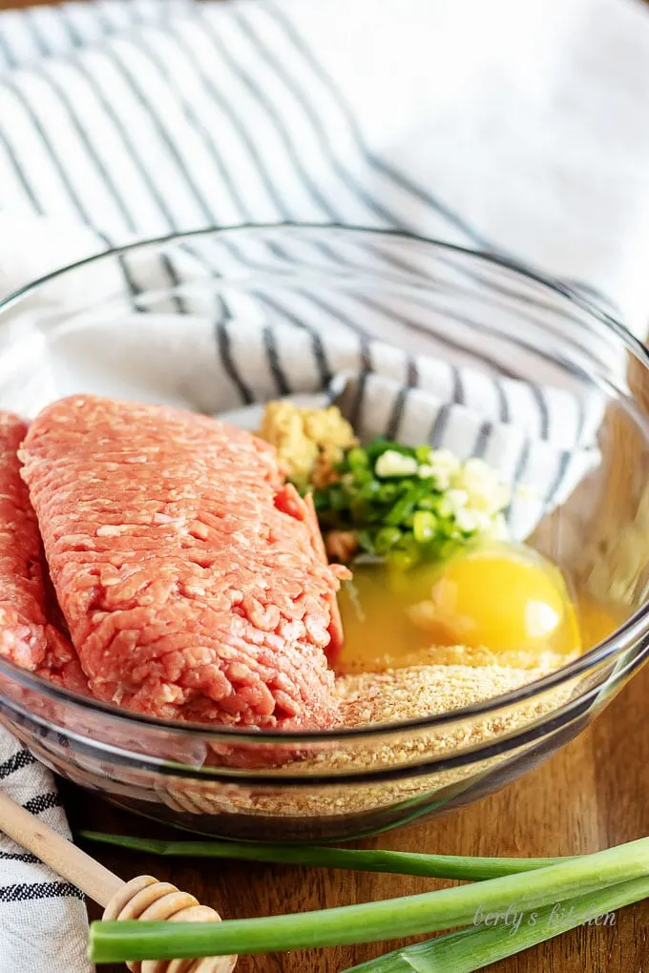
Is the separation between the egg yolk near [499, 604] and the camera under 300 millimetres?
No

In terms of depth, which comes first from the camera: the chopped green onion near [408, 494] or the raw ground beef near [183, 566]?
The raw ground beef

camera to the whole green onion stalk near [336, 859] distance pls
Roughly is fine.
378 millimetres

quick q: the raw egg near [460, 612] under 200 millimetres from the cam?
No

Find the depth of the surface at [544, 188]. Roughly is fine.
586 millimetres

So how far away from us is the surface at [237, 12] in this picture? Roughly is fine.
600 millimetres

